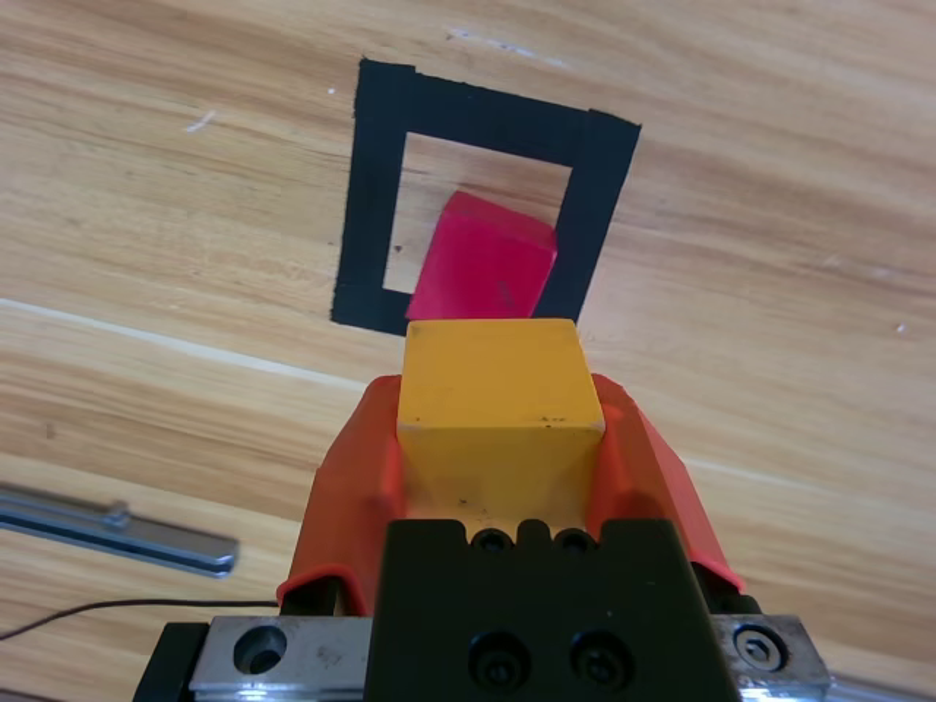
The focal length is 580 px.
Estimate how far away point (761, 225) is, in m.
0.214
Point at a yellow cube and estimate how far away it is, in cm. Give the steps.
Position in the image: (499, 420)
Opposite edges: (398, 427), (603, 423)
Size in pixels = sqrt((603 - 398)^2 + (427 - 423)^2) = 205 px
Real size ≈ 4.2 cm
Depth = focal length * real size / size in pixels = 580 * 4.2 / 205 = 11.9 cm
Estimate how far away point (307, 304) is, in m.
0.245
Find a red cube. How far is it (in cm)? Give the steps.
Position in the image: (492, 255)
Opposite edges: (429, 253), (542, 292)
Size in pixels = sqrt((542 - 429)^2 + (292 - 253)^2) = 120 px
Real size ≈ 4.0 cm
Depth = focal length * real size / size in pixels = 580 * 4.0 / 120 = 19.3 cm
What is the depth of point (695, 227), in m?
0.216
